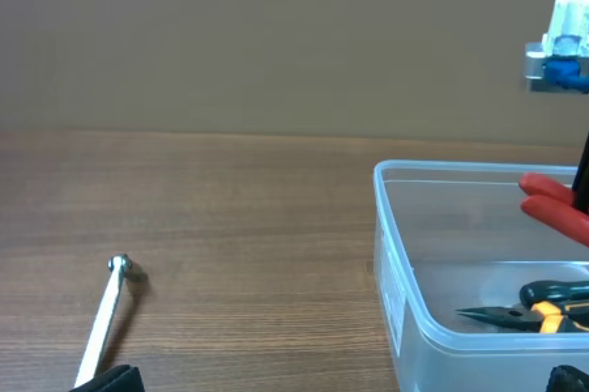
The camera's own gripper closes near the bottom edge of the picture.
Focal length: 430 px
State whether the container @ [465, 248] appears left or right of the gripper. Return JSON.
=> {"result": "right"}
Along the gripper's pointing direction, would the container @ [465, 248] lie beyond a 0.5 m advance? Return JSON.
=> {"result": false}
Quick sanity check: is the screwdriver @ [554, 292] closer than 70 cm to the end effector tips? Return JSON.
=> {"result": true}
